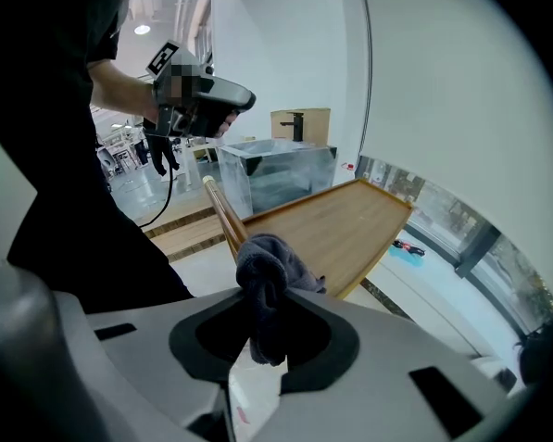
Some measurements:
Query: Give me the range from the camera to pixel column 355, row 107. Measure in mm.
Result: 582 mm
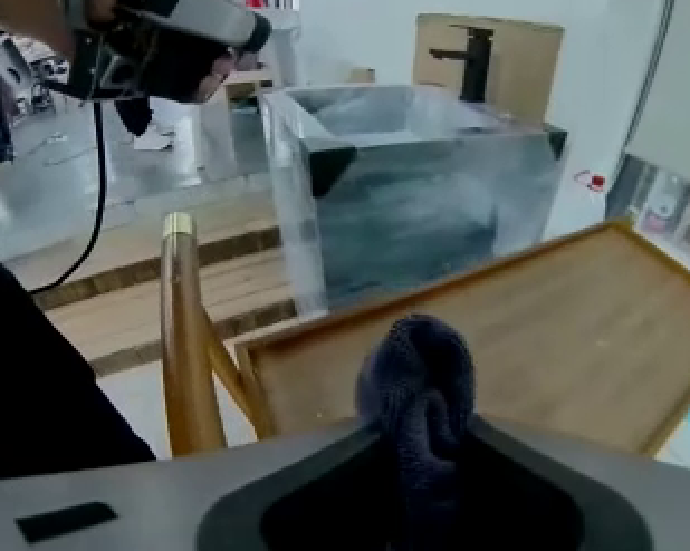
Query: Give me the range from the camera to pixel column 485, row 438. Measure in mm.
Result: 85 mm
